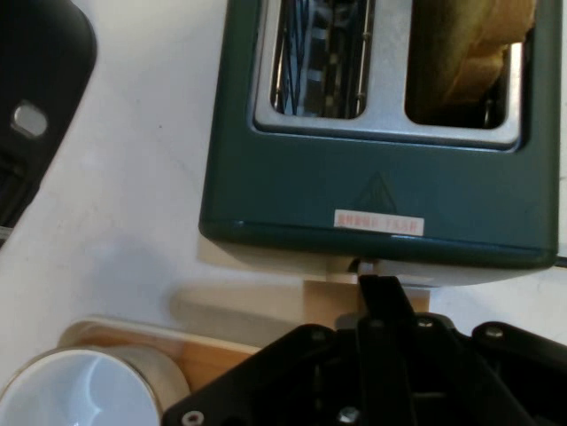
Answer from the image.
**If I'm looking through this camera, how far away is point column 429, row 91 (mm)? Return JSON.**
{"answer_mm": 218}

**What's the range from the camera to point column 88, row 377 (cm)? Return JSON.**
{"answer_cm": 33.3}

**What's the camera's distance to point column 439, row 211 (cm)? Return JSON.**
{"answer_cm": 18.3}

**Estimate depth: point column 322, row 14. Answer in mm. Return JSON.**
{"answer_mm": 351}

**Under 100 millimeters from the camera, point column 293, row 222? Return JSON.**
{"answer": false}

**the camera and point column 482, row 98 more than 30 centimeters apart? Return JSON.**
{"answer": false}

